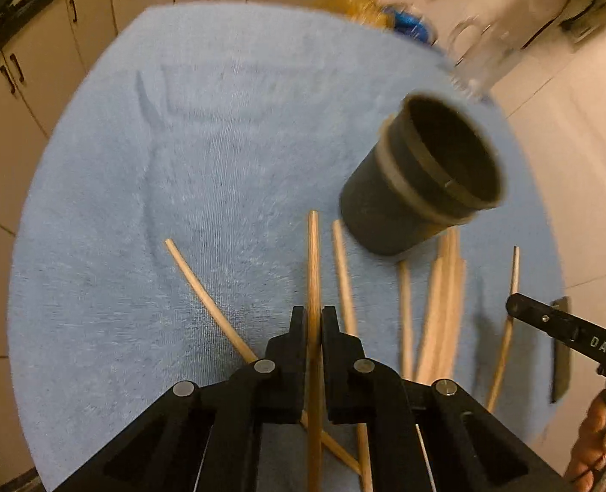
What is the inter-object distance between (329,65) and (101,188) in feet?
0.932

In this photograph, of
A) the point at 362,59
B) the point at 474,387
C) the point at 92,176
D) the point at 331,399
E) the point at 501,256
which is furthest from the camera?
the point at 362,59

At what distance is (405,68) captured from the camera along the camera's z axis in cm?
31.7

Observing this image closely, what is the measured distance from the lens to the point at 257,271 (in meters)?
0.178

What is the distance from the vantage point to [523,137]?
42.9cm

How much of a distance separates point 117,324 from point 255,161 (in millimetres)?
162

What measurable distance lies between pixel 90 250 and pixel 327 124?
23.5cm

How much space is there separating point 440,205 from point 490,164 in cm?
5.6

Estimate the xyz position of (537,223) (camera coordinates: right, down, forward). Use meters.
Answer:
(0.371, -0.036, 0.294)

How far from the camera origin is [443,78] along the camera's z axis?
34.6 centimetres

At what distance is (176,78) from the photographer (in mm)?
214

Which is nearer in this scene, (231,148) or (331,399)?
(331,399)

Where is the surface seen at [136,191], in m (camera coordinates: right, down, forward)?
(-0.130, -0.042, 0.172)

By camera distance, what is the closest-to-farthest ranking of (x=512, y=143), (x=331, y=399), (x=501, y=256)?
1. (x=331, y=399)
2. (x=501, y=256)
3. (x=512, y=143)

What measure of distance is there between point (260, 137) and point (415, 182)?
0.477 ft

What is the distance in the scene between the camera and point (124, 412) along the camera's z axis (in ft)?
0.403

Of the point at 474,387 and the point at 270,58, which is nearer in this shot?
the point at 474,387

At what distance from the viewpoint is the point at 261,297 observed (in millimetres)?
174

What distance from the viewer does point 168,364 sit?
0.472 feet

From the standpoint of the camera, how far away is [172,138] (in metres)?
0.192

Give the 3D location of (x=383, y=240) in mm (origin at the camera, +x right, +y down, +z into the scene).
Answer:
(56, -4, 178)

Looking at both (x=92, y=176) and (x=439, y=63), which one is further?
(x=439, y=63)

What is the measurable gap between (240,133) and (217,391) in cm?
20.1
